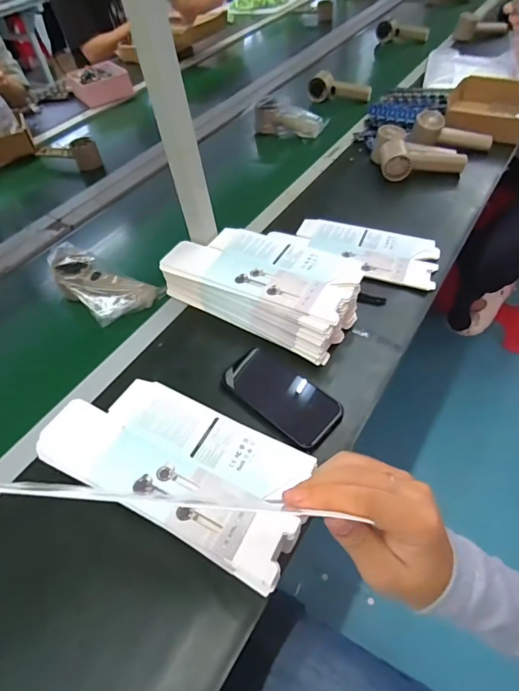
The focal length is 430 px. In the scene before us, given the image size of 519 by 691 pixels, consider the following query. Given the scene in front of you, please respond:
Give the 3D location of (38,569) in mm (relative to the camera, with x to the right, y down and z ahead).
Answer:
(-208, 212, 404)

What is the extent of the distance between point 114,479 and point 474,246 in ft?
3.374

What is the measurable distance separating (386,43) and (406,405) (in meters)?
1.201

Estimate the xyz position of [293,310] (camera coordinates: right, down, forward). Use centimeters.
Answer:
(4.3, -4.4, 53.9)

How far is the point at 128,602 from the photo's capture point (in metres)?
0.392

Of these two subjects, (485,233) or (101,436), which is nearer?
(101,436)

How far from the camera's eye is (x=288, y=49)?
2131 mm

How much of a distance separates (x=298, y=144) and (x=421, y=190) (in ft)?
1.020

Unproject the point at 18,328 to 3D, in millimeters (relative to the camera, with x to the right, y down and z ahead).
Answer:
(-378, -26, 672)

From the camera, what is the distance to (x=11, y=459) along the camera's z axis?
19.10 inches

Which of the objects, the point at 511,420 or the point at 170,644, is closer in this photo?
the point at 170,644

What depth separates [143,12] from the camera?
431 millimetres

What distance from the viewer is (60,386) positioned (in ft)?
2.108

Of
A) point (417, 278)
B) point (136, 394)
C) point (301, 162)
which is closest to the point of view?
point (136, 394)

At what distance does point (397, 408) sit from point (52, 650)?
45.68 inches

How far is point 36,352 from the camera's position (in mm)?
657

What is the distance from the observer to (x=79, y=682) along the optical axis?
14.17 inches

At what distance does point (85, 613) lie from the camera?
1.274 ft

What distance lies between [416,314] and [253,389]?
260mm

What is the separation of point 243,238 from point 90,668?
1.720 feet

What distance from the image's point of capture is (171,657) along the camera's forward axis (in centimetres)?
37.1

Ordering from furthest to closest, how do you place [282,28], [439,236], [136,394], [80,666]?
[282,28], [439,236], [136,394], [80,666]

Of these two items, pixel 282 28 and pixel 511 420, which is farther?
pixel 282 28
